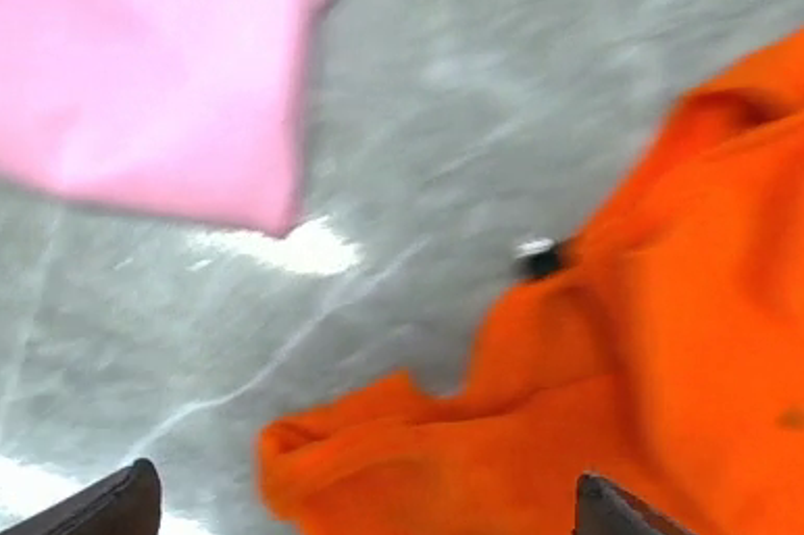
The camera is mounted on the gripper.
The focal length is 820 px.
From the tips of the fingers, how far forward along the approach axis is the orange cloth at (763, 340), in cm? 9.5 centimeters in the pointing direction.
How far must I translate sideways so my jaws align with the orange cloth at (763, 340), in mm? 120 millimeters right to line up with the orange cloth at (763, 340).
